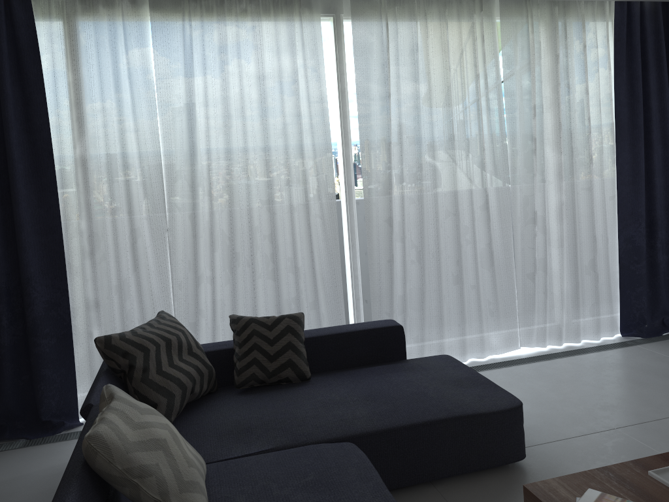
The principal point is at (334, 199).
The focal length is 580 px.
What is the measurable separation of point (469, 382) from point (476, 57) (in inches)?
88.6

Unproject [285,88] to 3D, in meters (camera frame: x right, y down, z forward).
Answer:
(-0.33, -0.74, 3.83)

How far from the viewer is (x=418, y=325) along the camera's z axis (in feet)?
13.2

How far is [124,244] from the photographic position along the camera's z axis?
11.8 feet

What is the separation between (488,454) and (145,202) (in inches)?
94.4

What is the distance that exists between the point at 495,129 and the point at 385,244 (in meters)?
1.17

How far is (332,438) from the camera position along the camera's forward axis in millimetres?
2390

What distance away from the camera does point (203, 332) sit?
3.71 m

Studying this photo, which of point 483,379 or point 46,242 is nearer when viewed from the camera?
point 483,379

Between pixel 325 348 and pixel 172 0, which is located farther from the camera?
pixel 172 0

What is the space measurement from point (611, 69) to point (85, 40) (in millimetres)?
3709

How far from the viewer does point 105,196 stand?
11.7ft

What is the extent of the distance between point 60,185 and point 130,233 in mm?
494

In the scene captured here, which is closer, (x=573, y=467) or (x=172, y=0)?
(x=573, y=467)

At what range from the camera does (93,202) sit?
3.50 metres

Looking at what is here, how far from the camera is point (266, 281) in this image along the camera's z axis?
383 centimetres

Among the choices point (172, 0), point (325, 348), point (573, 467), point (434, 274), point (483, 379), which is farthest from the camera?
point (434, 274)

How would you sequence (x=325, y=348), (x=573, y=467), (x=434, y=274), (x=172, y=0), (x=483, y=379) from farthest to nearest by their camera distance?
(x=434, y=274)
(x=172, y=0)
(x=325, y=348)
(x=483, y=379)
(x=573, y=467)

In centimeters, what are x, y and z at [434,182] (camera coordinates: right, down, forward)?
(69, -12, 402)

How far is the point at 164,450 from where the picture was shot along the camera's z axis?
1.78 meters

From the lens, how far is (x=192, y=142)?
3605 mm

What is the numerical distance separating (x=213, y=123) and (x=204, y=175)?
0.34m

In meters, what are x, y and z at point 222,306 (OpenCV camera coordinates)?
(-0.73, 0.70, 3.77)
